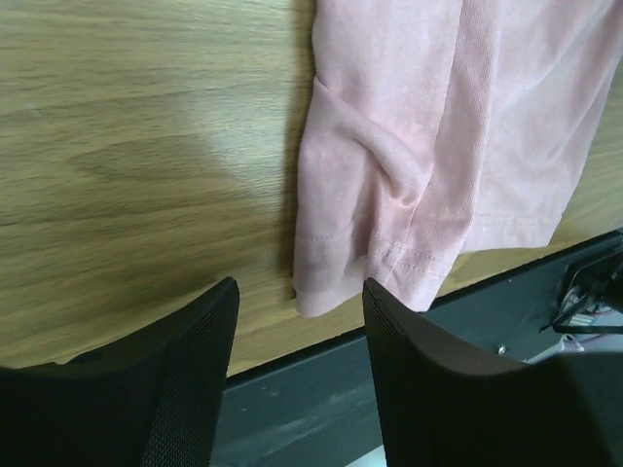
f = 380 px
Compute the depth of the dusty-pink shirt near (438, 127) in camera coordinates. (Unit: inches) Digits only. 6.5
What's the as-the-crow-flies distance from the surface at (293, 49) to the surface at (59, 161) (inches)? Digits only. 3.2
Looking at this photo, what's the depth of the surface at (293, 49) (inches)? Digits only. 5.2
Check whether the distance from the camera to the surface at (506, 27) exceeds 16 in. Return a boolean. false
